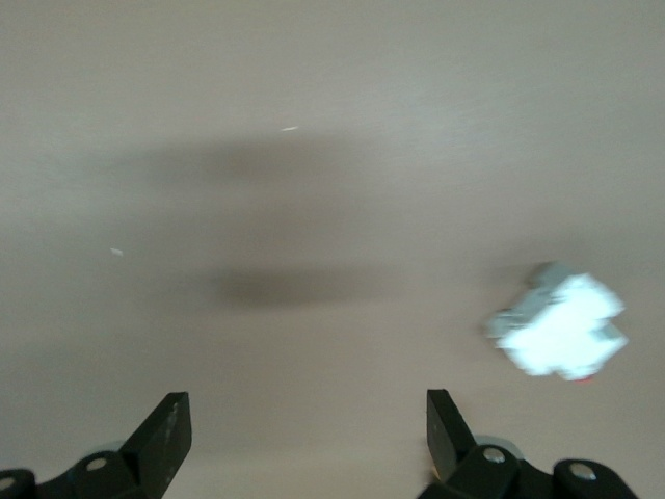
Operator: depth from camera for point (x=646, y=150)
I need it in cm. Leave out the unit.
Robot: 29
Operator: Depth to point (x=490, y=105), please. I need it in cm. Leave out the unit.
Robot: 29
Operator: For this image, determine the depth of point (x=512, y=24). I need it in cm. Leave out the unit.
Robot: 27
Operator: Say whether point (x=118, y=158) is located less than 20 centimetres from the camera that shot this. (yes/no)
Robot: no
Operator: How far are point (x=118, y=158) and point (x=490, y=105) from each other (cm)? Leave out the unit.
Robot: 28
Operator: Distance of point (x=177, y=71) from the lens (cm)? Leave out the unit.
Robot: 28
